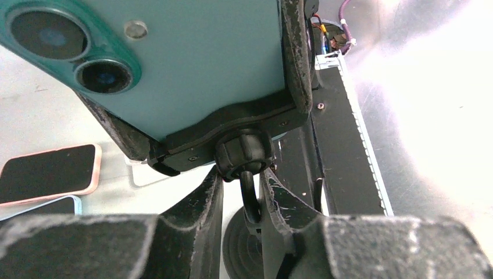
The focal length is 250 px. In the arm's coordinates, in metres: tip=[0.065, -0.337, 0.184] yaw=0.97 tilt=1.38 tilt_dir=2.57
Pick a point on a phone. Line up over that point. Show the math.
Phone: pixel (50, 174)
Where the gripper would land: (244, 169)
Gap right in the image ≈ -0.303 m
Gap up in the image ≈ 0.069 m
Image right, in the arm's axes = (cos(yaw), sin(yaw)) = (cos(0.97), sin(0.97)) = (0.565, 0.825)
Image up, in the arm's axes = (-sin(yaw), cos(yaw)) = (-0.825, 0.565)
Move = gap right · image right + gap up · image up = -0.303 · (0.565, 0.825) + 0.069 · (-0.825, 0.565) = (-0.228, -0.211) m
Goal = tip + move = (0.065, -0.337) + (-0.228, -0.211) = (-0.163, -0.548) m
Length of the move = √((-0.228)² + (-0.211)²) = 0.311 m
Lined up to begin with (within 0.02 m)? 0.311 ≥ 0.02, so no
